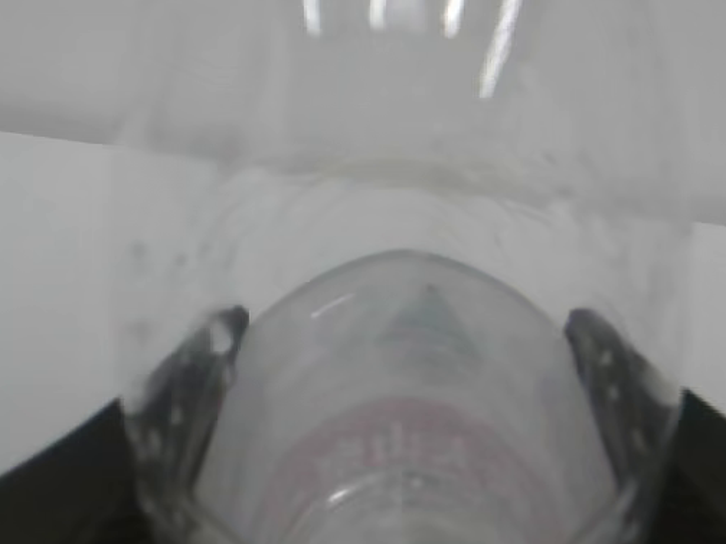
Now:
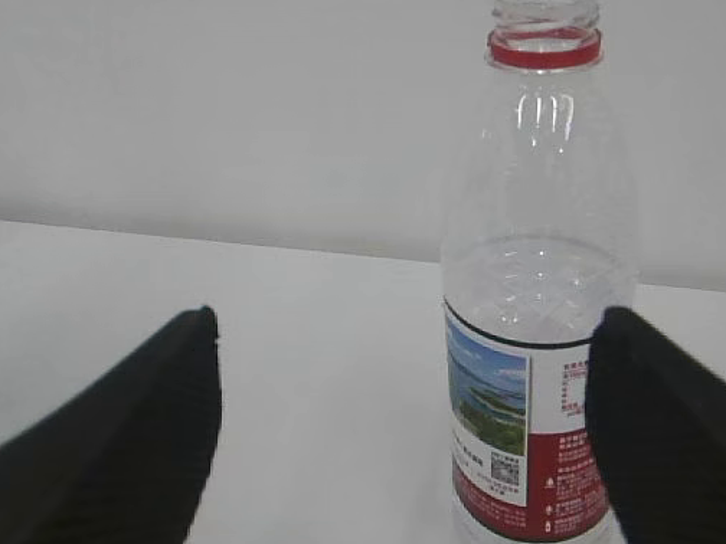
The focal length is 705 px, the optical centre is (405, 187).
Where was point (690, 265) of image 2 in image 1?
[606, 177]
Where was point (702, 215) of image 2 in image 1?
[629, 113]
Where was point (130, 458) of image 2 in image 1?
on the gripper
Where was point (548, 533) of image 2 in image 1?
out of view
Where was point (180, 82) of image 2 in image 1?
out of view
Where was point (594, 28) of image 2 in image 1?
out of view
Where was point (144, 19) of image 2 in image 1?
out of view
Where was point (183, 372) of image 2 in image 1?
on the gripper
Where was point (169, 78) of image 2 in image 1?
out of view
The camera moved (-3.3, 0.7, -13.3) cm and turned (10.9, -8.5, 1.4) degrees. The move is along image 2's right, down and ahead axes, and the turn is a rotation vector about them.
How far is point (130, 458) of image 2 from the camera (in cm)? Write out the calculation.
Same point in image 1: it moves with the camera, so can't triangulate
Estimated depth ≈ 8.1 cm
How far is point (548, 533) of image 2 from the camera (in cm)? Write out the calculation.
Same point in image 1: out of view, so can't triangulate
Estimated depth ≈ 25.6 cm
